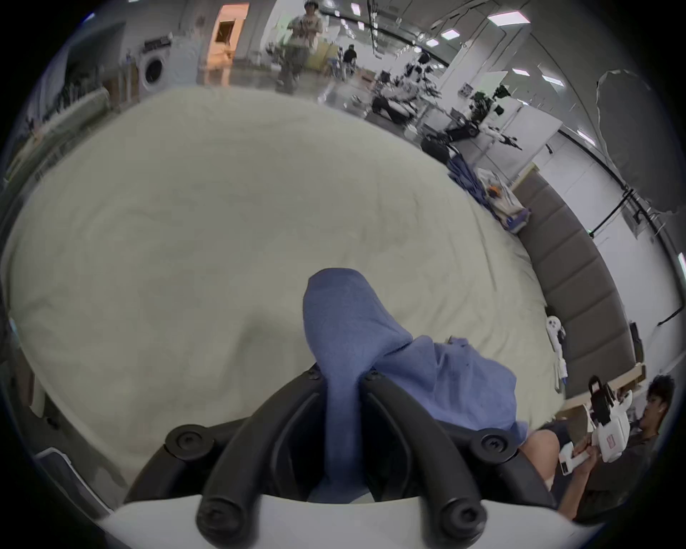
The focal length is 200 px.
**Question:** the depth at the point at [381, 105]?
**Answer:** 280.3cm.

**Question:** How far would I have to move to get from the point at [355, 195] to the point at [231, 241] in a straight line?
**Answer:** 24.6cm.

**Question:** the depth at the point at [300, 122]?
**Answer:** 49.4cm.

